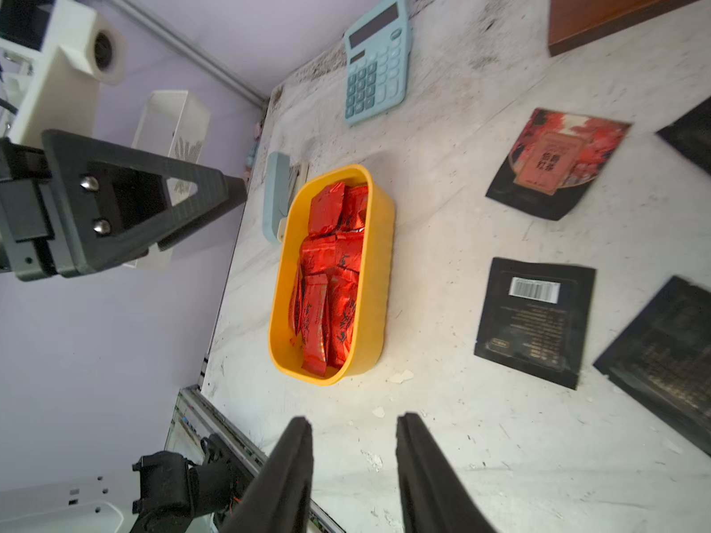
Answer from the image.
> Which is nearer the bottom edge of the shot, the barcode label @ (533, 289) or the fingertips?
the fingertips
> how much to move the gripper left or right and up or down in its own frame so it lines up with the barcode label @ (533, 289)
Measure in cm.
15.5 centimeters right; 4.9 centimeters down
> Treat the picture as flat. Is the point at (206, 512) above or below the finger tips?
below
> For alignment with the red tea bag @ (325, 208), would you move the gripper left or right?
left
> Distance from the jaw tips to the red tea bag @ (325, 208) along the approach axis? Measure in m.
0.301 meters
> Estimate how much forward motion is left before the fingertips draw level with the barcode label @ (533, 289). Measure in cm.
15.9 centimeters
